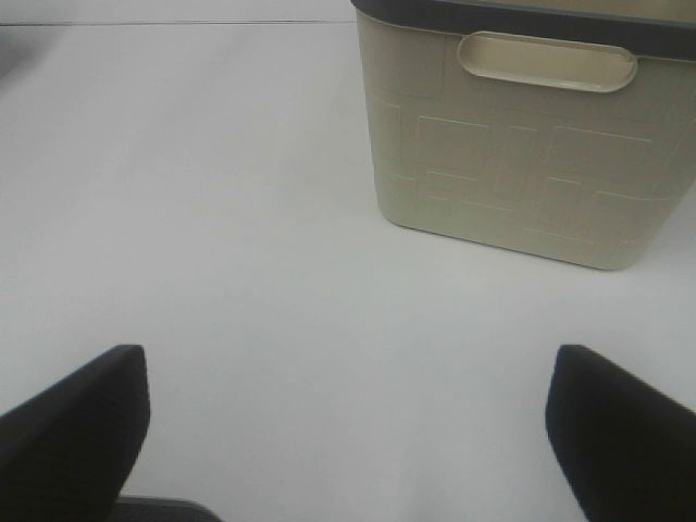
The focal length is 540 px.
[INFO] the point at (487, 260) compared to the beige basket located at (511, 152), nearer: beige basket located at (511, 152)
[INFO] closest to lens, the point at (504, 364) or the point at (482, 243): point at (504, 364)
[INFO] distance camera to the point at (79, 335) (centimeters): 41.7
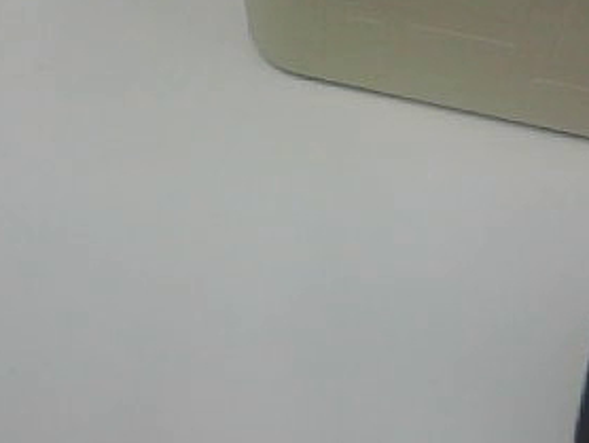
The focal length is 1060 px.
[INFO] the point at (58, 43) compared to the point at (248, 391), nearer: point at (248, 391)
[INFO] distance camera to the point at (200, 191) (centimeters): 43.5
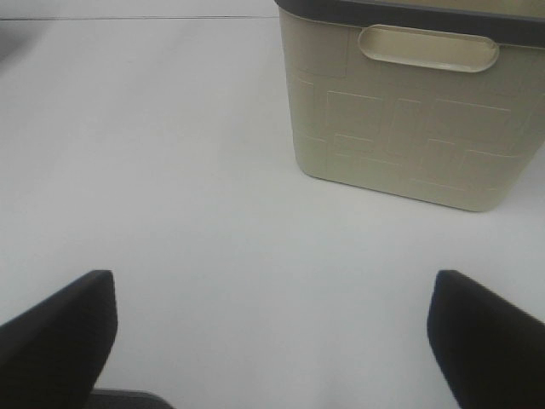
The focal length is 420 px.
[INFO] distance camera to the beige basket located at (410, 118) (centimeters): 35.3
